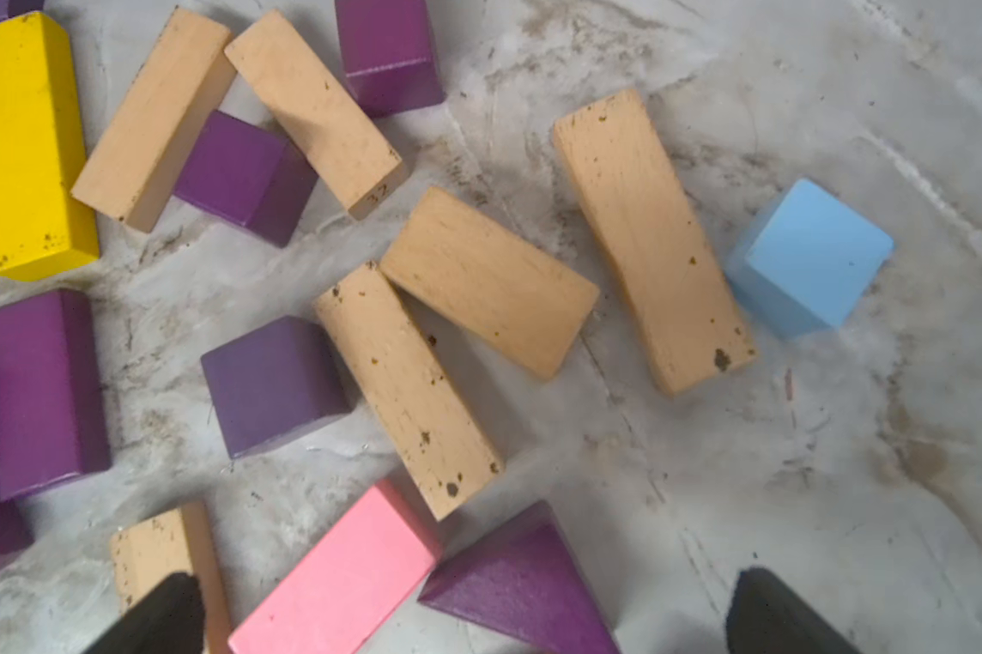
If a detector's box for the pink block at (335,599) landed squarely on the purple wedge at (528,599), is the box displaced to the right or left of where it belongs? Right.
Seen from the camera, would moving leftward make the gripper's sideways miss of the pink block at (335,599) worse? No.
